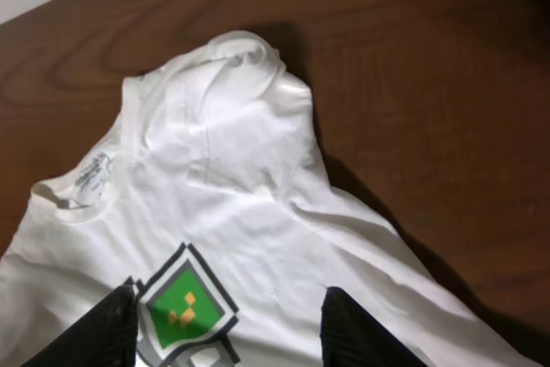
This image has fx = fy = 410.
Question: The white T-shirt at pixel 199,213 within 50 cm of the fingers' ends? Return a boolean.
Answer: true

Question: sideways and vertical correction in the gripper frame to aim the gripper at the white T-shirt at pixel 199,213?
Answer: left 2.9 cm and down 11.3 cm

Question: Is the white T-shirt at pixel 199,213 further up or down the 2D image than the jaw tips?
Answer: up

